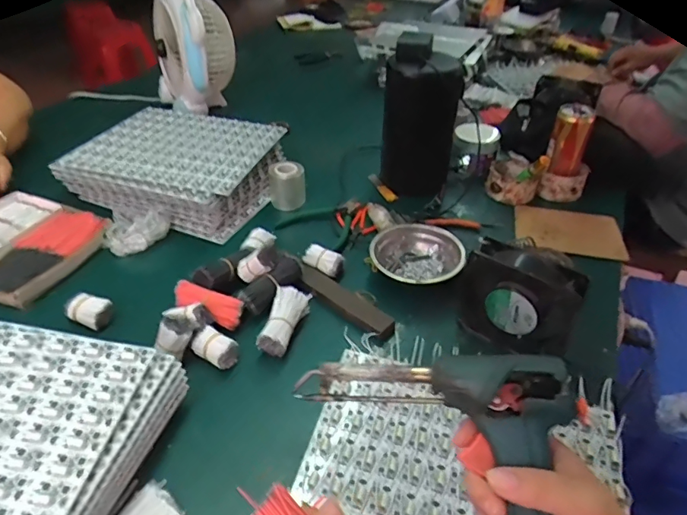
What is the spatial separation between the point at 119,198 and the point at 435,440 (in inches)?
25.12

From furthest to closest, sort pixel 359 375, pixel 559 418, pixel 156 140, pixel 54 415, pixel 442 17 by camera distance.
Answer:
pixel 442 17 > pixel 156 140 > pixel 54 415 > pixel 359 375 > pixel 559 418

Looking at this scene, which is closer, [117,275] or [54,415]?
[54,415]

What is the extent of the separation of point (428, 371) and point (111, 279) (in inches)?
21.15

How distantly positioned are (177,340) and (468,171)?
2.042 ft

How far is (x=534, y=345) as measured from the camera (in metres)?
0.553

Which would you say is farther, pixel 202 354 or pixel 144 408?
pixel 202 354

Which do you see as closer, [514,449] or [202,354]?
[514,449]

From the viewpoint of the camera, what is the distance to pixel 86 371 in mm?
447

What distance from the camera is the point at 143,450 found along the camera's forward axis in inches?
17.02

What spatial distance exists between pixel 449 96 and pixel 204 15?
57.5 centimetres

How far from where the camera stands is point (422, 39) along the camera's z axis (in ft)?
2.558

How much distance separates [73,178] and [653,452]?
3.651ft

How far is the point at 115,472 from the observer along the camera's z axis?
398 mm

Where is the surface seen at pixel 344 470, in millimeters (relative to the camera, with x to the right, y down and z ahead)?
(1, 202, 451)

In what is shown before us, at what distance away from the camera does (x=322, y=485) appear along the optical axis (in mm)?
439

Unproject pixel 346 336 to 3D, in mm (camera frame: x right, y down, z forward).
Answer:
(3, 97, 585)

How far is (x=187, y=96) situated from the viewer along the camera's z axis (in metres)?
1.049

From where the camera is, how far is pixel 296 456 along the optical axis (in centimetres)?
46.6

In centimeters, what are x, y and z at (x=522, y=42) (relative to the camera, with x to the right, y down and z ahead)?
(64.3, -77.1, 171.3)

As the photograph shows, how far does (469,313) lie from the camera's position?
0.597 m

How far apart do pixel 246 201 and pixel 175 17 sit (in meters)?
0.446

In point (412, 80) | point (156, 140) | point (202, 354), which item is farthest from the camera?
point (156, 140)
